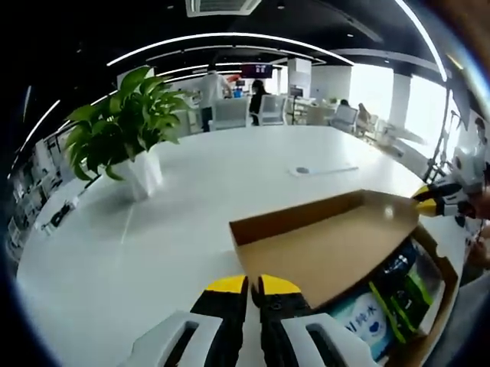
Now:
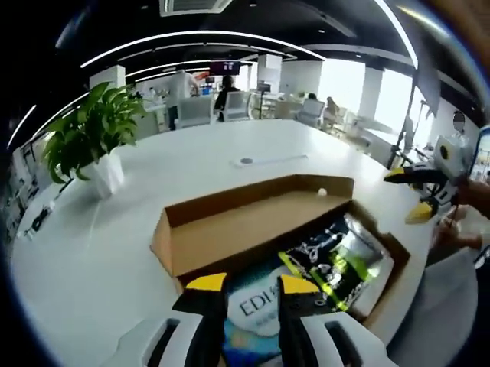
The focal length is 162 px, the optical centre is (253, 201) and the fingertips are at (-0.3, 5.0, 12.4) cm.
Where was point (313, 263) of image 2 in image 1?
[393, 290]
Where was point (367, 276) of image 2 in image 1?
[428, 299]
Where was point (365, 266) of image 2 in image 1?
[427, 289]
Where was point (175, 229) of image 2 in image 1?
[243, 247]
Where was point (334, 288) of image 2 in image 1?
[406, 312]
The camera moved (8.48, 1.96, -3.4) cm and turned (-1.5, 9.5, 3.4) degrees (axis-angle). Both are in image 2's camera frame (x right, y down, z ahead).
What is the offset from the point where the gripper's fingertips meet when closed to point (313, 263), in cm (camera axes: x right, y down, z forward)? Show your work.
Same point in image 1: (393, 290)
Lens distortion: too large to triangulate
Estimated depth ~ 18.9 cm
Right of the camera ~ 7.8 cm
Down from the camera ~ 8.2 cm
From the fingertips = (right, down, depth) - fingertips = (7.8, 8.2, 18.9) - (-0.3, 5.0, 12.4) = (8.1, 3.2, 6.5) cm
Between the fingers? no
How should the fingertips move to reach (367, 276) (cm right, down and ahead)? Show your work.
Same point in image 1: (428, 299)
Lens distortion: too large to triangulate
Estimated depth ~ 16.3 cm
Right of the camera ~ 15.4 cm
Down from the camera ~ 10.3 cm
From the fingertips = (right, down, depth) - fingertips = (15.4, 10.3, 16.3) - (-0.3, 5.0, 12.4) = (15.7, 5.3, 3.9) cm
Between the fingers? no
